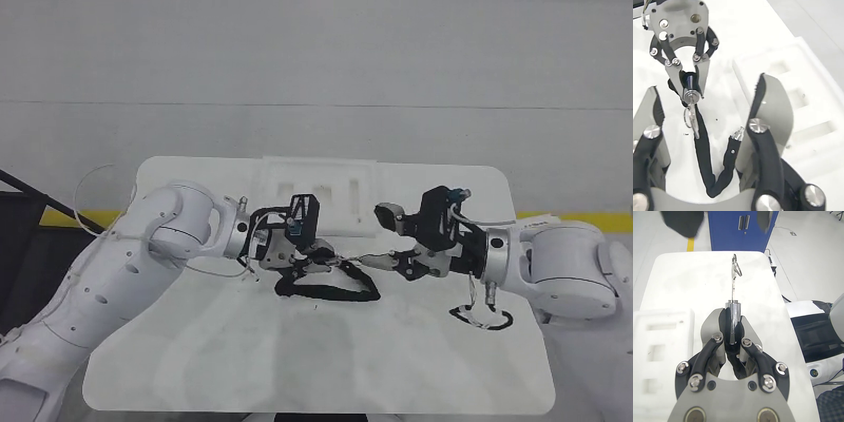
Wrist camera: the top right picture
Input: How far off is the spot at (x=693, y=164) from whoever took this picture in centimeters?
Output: 40.6 centimetres
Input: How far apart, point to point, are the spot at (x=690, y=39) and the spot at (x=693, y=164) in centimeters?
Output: 29.9 centimetres
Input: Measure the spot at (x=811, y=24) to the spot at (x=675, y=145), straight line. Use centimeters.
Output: 142.3 centimetres
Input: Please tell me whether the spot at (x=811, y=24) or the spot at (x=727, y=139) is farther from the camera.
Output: the spot at (x=811, y=24)
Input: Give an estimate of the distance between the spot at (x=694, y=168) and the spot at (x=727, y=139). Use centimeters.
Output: 10.1 centimetres
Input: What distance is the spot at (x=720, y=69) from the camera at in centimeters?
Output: 49.5 centimetres
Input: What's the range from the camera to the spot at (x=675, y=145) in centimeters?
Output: 41.8 centimetres
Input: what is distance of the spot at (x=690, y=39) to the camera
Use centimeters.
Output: 20.5 centimetres
